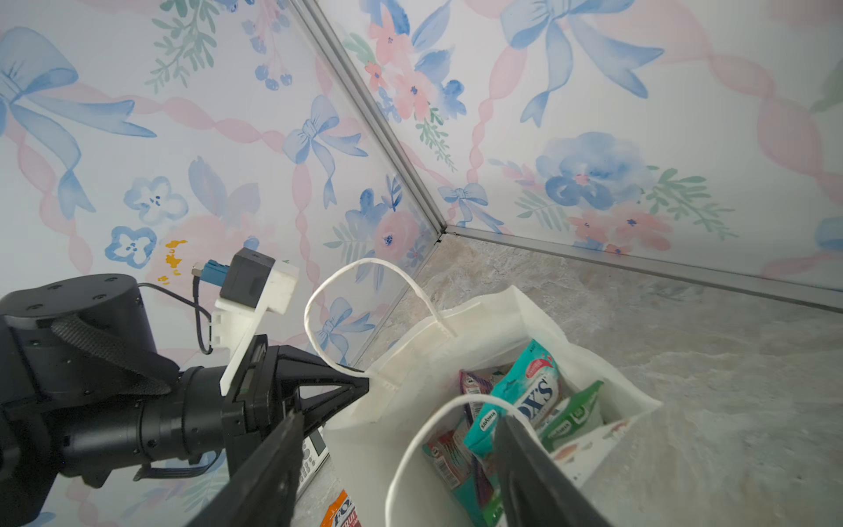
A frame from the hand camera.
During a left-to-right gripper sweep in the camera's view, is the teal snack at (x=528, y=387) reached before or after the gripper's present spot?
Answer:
After
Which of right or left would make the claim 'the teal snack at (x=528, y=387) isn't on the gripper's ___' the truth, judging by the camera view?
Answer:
Left
